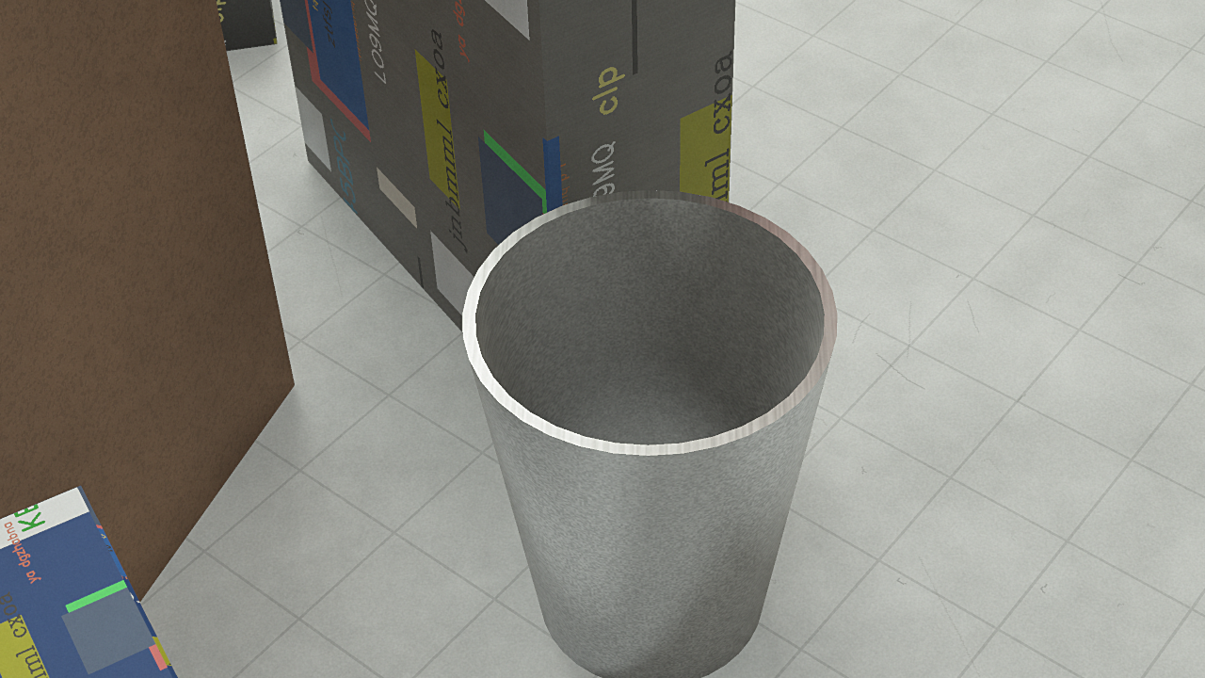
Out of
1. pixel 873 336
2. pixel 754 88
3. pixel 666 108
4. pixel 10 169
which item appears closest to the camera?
pixel 10 169

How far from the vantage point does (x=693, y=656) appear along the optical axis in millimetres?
485

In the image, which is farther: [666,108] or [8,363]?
[666,108]

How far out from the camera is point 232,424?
54.2 centimetres

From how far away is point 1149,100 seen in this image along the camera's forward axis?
66.1cm

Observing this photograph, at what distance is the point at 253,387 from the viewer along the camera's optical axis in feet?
1.800

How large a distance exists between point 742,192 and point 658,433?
0.466ft

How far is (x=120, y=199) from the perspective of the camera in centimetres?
45.5

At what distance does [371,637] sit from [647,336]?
11.1cm

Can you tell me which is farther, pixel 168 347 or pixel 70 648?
pixel 168 347

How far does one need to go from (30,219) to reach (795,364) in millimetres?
184

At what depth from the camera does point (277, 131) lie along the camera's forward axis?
2.165 ft

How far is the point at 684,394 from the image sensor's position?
0.505 metres

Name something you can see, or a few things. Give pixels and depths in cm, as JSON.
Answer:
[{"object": "cup", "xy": [650, 367], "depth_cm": 50.1}]

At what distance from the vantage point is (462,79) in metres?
0.500

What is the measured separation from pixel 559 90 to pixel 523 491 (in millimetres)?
99

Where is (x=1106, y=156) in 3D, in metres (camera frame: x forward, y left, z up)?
(0.640, -0.171, 0.062)

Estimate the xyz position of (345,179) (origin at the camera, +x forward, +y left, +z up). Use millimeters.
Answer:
(620, 85, 53)
